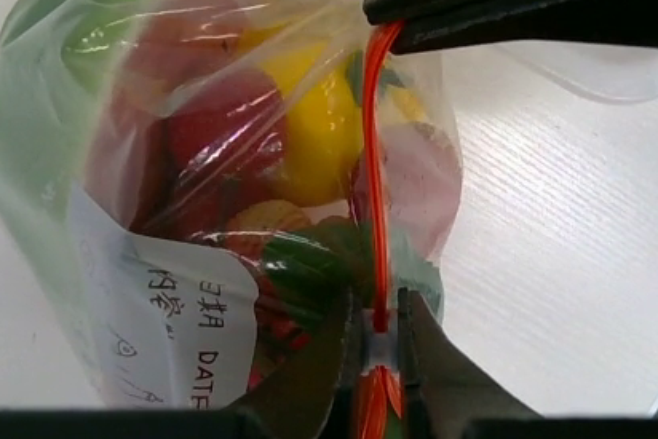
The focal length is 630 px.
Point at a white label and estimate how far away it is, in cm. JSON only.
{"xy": [173, 321], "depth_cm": 13.2}
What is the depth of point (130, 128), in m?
0.148
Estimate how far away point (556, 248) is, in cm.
32.0
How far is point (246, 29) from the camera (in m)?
0.169
